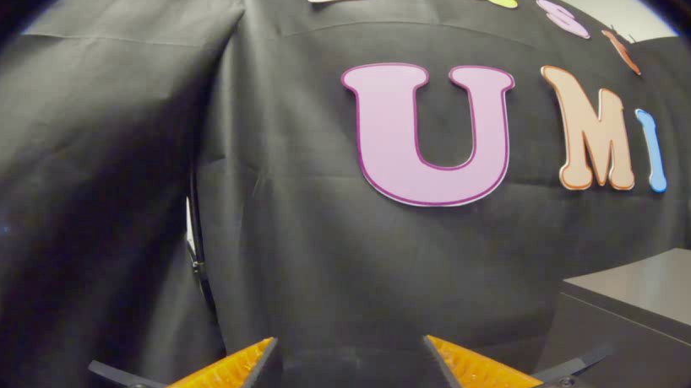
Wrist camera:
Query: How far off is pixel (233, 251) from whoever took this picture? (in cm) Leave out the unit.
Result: 37.8
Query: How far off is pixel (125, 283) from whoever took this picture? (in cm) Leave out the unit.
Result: 24.8
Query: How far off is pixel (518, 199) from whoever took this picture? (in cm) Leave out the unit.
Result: 41.8
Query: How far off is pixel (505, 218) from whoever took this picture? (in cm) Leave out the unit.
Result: 42.1
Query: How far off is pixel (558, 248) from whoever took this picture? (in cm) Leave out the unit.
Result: 40.6
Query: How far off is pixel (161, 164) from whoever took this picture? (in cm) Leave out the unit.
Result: 31.7
